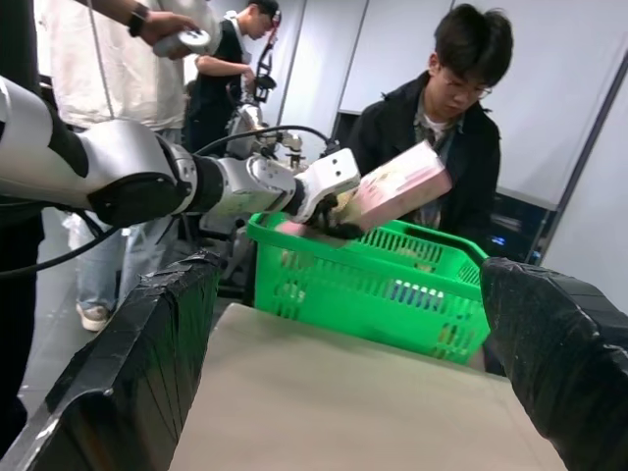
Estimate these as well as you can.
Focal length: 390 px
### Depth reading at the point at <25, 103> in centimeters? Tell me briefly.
It's 22.7 cm away.

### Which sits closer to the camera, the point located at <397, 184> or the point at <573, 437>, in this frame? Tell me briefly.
The point at <573, 437>.

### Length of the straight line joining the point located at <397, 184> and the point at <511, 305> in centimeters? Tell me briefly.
My estimate is 40.7 cm.

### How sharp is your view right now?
Somewhat soft and grainy

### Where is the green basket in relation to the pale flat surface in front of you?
The green basket is just beyond the far edge of the pale flat surface.

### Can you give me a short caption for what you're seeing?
Robot arm holding a box over a basket

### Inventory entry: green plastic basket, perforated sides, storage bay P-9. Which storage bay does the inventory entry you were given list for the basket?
Bay P-9

